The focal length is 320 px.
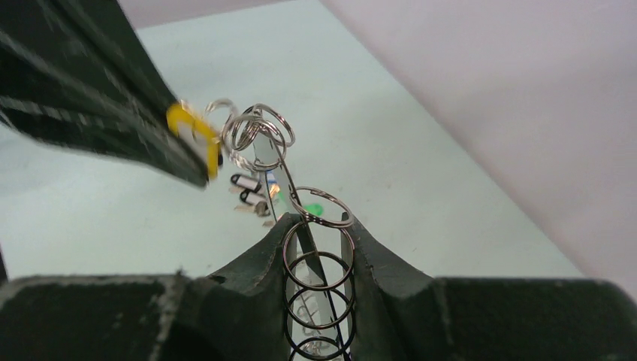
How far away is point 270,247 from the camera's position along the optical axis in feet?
0.325

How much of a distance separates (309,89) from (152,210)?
358mm

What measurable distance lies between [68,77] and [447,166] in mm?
592

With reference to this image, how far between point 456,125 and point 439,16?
20.2 cm

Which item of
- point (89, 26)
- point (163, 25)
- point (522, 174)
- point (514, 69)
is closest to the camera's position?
point (89, 26)

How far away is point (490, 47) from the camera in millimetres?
526

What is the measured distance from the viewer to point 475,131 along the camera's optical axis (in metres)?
0.608

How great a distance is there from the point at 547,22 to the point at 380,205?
353 millimetres

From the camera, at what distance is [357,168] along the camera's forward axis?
558 millimetres

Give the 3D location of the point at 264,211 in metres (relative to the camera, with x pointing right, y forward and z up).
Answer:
(-0.083, 0.480, -0.044)

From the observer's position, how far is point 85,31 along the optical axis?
0.108 metres

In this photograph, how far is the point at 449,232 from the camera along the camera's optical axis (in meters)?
0.528

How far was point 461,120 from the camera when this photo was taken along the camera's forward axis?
625 mm

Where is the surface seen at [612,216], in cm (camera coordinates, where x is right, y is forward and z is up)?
(43.7, 47.9, -5.1)

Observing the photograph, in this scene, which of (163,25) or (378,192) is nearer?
(378,192)

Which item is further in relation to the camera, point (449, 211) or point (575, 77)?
point (449, 211)

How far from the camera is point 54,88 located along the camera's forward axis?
4.86 inches
